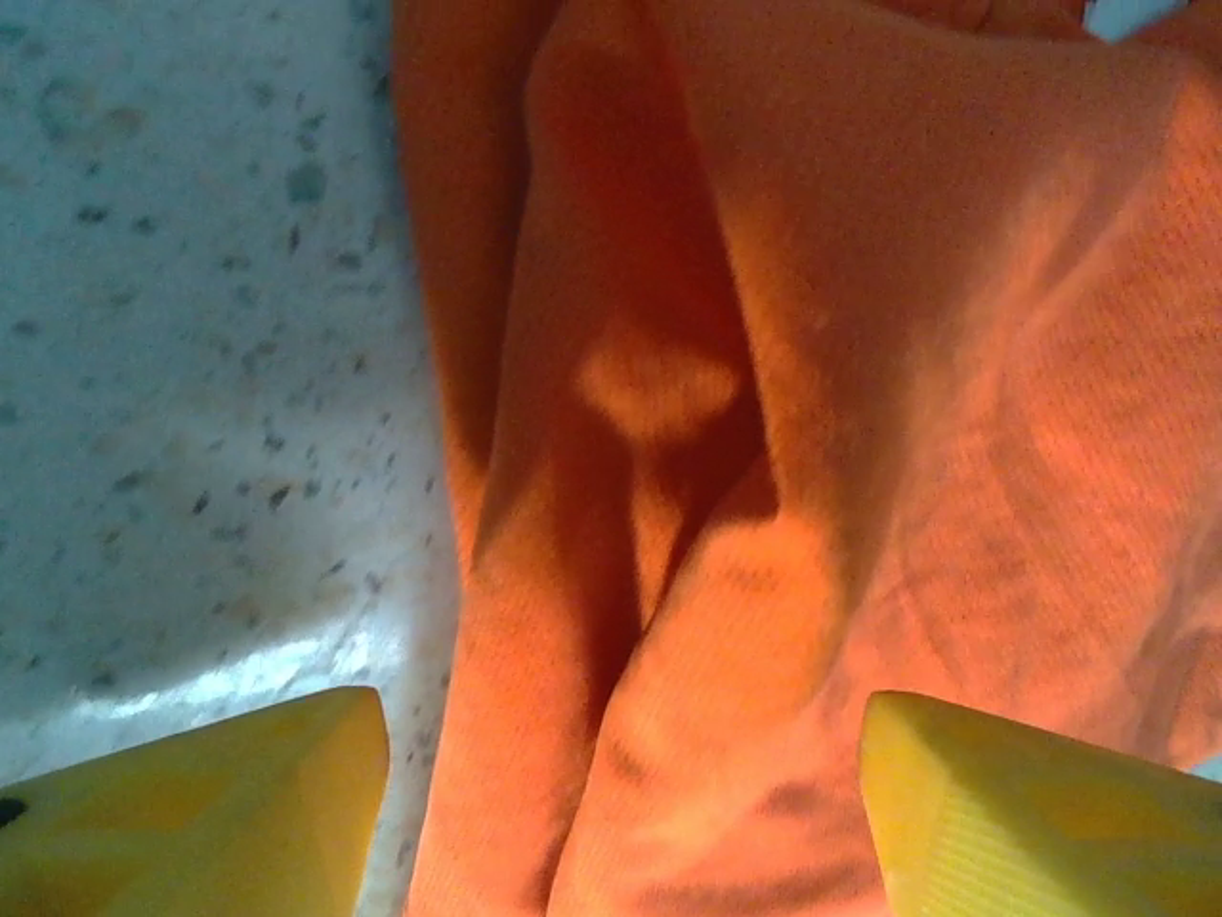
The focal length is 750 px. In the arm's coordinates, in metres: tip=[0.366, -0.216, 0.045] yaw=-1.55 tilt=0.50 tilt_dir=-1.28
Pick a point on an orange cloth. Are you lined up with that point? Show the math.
Orange cloth: pixel (825, 297)
Where the gripper would land: (577, 673)
Gap right in the image ≈ 0.030 m
Gap up in the image ≈ 0.051 m
Image right, in the arm's axes = (cos(yaw), sin(yaw)) = (cos(-1.55), sin(-1.55)) = (0.021, -1.000)
Image up, in the arm's axes = (-sin(yaw), cos(yaw)) = (1.000, 0.021)
Move = gap right × image right + gap up × image up = 0.030 × (0.021, -1.000) + 0.051 × (1.000, 0.021) = (0.052, -0.029) m
New position = tip + move = (0.366, -0.216) + (0.052, -0.029) = (0.418, -0.245) m
Distance to move = √(0.052² + (-0.029)²) = 0.060 m
Lined up (within 0.02 m)? 0.060 ≥ 0.02, so no
